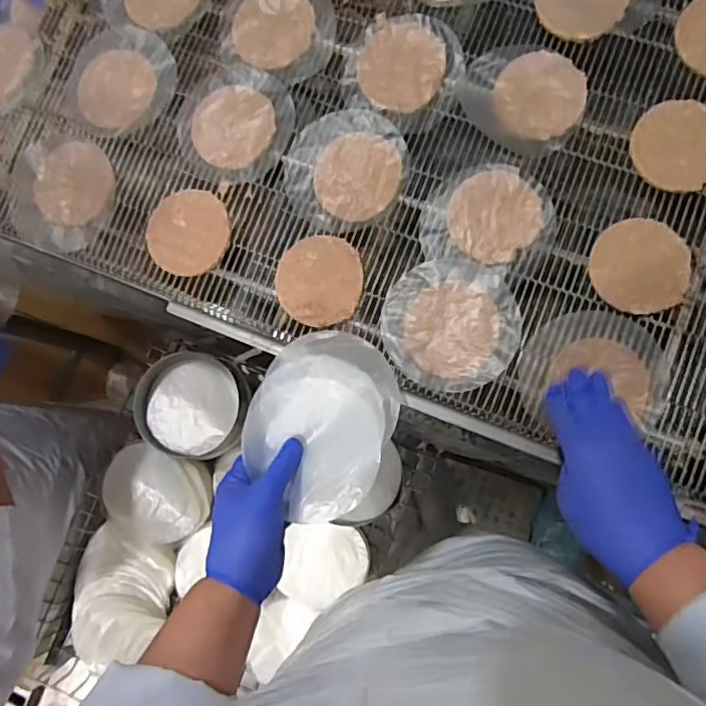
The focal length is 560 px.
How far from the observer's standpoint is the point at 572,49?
549mm

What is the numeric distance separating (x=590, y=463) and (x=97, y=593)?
702mm

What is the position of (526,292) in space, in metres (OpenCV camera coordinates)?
(0.161, -0.056, 0.519)

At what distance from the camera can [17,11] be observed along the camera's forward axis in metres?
0.68

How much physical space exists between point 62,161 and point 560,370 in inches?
21.15

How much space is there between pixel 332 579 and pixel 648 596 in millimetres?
496

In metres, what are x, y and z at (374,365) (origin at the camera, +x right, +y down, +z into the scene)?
(0.018, 0.011, 0.476)

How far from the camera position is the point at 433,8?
22.27 inches

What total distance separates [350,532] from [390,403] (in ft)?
1.29

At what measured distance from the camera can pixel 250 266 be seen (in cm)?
56.3

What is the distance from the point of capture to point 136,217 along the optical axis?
0.57 metres

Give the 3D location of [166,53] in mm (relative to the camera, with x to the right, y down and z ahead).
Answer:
(-195, -313, 589)

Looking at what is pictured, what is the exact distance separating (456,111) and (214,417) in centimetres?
50.2

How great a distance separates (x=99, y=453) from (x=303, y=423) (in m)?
0.59

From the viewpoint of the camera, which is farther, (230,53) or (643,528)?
(230,53)

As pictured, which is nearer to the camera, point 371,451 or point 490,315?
point 371,451

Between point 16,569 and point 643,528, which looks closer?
point 643,528

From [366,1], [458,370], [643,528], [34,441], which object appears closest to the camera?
[643,528]

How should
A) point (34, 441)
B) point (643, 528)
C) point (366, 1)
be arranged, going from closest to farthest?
point (643, 528) → point (366, 1) → point (34, 441)

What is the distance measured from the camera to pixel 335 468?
473 millimetres

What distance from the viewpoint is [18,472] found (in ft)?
2.39

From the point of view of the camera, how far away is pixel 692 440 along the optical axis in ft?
1.61

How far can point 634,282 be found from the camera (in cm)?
50.8
